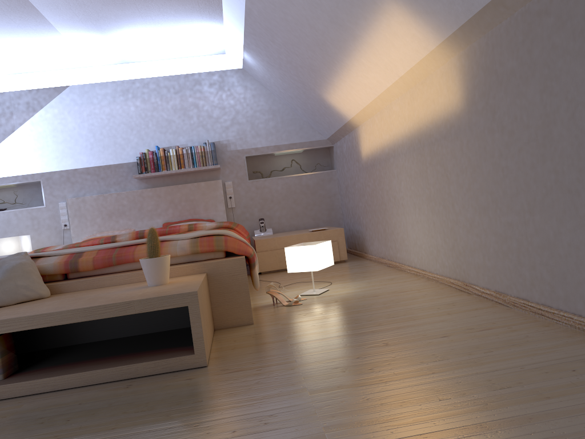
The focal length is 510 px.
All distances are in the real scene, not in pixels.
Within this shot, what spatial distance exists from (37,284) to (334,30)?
2298 millimetres

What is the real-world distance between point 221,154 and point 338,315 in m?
3.43

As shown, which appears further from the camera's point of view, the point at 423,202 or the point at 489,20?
the point at 423,202

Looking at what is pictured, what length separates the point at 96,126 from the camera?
550cm

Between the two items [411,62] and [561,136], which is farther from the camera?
[411,62]

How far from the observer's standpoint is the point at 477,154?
2.47 metres

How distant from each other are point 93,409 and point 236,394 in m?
0.49

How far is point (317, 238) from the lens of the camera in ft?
15.8

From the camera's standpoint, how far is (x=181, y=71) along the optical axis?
18.4 ft

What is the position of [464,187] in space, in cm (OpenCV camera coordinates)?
(90, -17, 266)

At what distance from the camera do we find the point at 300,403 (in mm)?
1516

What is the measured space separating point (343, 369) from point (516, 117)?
4.13 feet

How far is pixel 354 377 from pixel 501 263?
1101 mm

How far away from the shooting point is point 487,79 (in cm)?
229

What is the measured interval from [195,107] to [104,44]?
1119 millimetres

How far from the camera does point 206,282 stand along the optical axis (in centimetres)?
256

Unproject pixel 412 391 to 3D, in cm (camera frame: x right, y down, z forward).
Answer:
(35, 51, 149)

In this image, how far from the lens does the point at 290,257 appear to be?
3307 millimetres

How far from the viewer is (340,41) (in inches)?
132

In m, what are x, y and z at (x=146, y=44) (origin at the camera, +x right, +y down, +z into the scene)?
(-1.45, -1.74, 5.04)

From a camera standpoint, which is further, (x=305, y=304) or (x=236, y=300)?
(x=305, y=304)

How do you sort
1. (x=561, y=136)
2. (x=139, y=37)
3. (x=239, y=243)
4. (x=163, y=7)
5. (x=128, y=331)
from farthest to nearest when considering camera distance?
(x=139, y=37), (x=163, y=7), (x=239, y=243), (x=128, y=331), (x=561, y=136)

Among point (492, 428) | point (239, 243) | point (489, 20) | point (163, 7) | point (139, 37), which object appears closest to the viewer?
point (492, 428)
